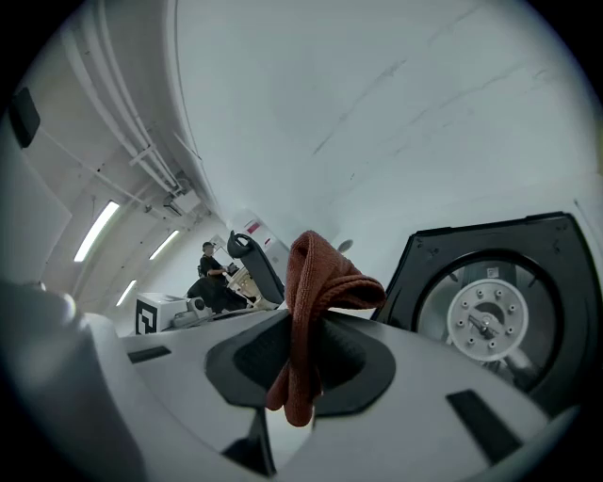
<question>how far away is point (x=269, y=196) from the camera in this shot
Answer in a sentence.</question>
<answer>From where the picture was taken, point (x=269, y=196) is about 0.87 metres away.</answer>
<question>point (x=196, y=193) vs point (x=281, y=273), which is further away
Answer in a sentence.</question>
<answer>Between point (x=196, y=193) and point (x=281, y=273), the greater distance from the camera belongs to point (x=196, y=193).</answer>
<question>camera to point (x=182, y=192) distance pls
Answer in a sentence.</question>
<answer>From the look of it, point (x=182, y=192) is 2.44 metres from the camera.</answer>
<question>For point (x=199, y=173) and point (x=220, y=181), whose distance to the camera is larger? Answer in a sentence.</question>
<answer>Looking at point (x=199, y=173) and point (x=220, y=181), the one further back is point (x=199, y=173).</answer>
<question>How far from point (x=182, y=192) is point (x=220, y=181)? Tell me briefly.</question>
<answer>Between point (x=220, y=181) and point (x=182, y=192), the distance is 2.03 metres.</answer>
